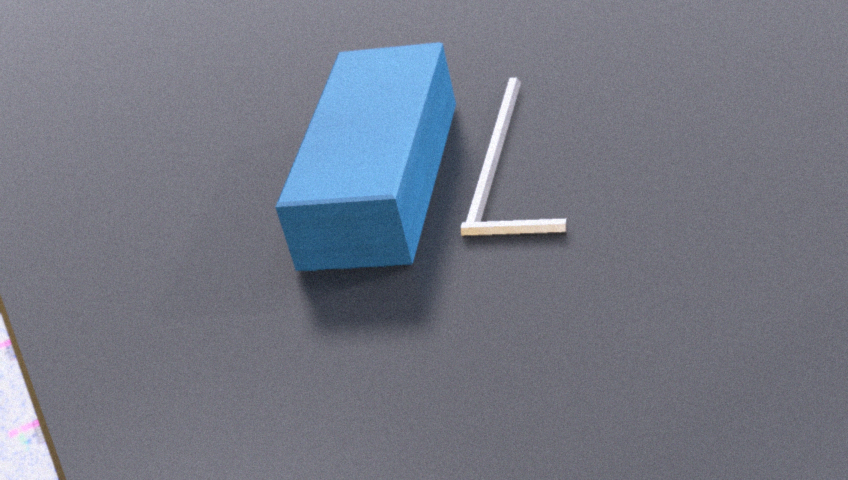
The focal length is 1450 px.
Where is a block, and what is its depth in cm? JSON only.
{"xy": [369, 160], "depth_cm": 40.2}
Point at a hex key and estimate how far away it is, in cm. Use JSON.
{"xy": [486, 180], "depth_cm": 41.9}
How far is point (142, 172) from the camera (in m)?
0.470
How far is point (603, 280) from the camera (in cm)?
37.8
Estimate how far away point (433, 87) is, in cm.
43.4
